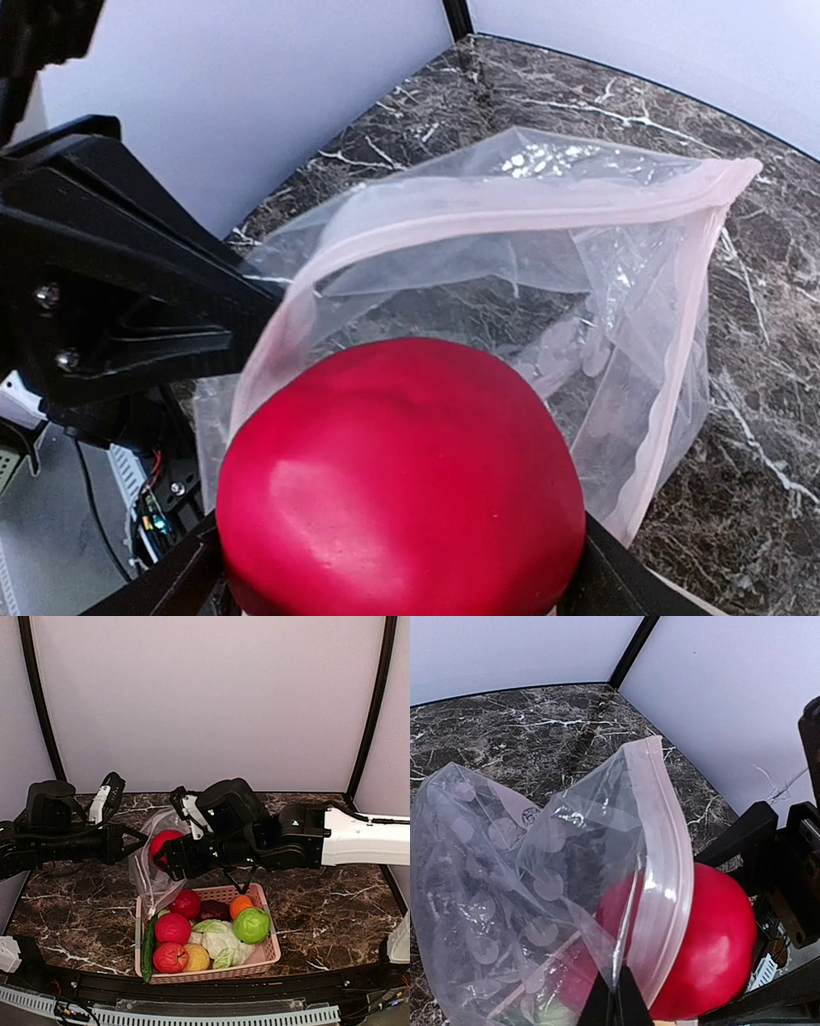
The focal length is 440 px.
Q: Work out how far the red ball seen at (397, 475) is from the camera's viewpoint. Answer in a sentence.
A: It's 6.3 centimetres away.
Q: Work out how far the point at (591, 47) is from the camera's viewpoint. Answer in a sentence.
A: It's 52.6 centimetres away.
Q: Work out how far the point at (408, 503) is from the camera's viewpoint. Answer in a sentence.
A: It's 6.1 centimetres away.
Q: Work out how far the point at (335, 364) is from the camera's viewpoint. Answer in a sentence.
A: It's 8.4 centimetres away.
